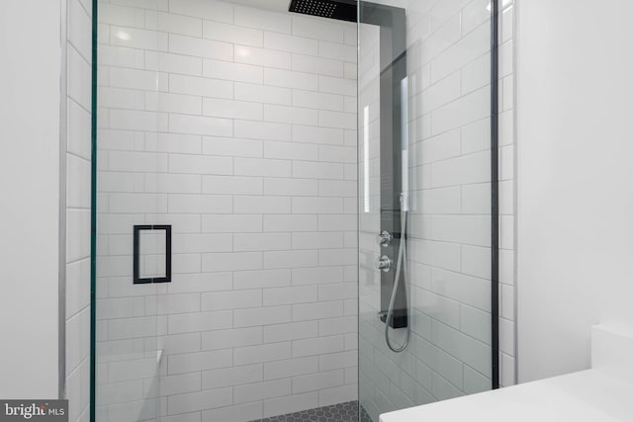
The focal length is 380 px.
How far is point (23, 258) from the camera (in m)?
0.78
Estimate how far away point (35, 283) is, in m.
0.78
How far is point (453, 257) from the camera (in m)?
1.08
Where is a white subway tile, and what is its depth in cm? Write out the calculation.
Location: (199, 361)
Opposite edges: (167, 365), (232, 357)
Span in pixels = sqrt((232 - 167)^2 + (365 - 357)^2) = 65 px
True span ≈ 30.0 cm
Distance = focal length * true span / span in pixels = 380 * 30.0 / 65 = 175.4 cm
